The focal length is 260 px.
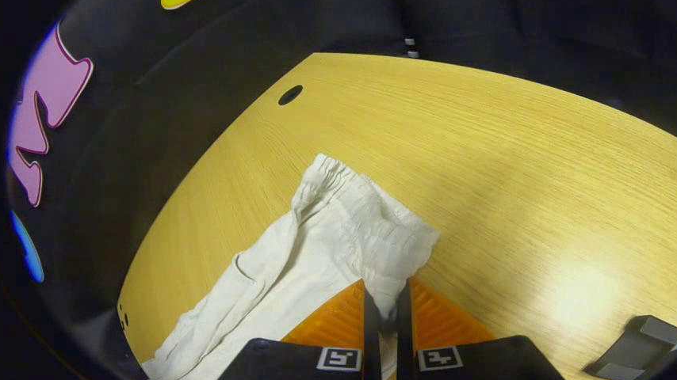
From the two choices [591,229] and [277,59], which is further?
[277,59]

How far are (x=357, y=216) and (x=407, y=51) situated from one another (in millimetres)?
538

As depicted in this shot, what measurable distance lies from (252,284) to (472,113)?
0.269 meters

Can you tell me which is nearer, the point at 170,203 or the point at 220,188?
the point at 220,188

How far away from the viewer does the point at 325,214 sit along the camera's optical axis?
0.209 meters

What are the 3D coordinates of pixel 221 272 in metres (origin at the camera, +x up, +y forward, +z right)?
(-0.115, 0.276, -0.147)

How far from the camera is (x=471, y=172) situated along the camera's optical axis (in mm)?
173

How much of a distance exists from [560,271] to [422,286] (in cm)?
8.8

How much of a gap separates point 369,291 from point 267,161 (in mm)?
269

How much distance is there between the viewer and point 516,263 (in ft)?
0.402

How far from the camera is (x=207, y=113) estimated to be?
479 mm

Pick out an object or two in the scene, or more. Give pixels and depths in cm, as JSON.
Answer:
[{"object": "gathered elastic waist", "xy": [368, 214], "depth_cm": 18.2}]

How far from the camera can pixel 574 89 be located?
304mm

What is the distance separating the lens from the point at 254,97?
0.532 metres

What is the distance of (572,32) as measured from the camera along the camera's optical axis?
8.45 inches

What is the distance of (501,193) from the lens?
151 mm

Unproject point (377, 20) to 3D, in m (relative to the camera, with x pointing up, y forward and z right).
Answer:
(0.487, 0.510, 0.078)

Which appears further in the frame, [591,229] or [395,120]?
[395,120]
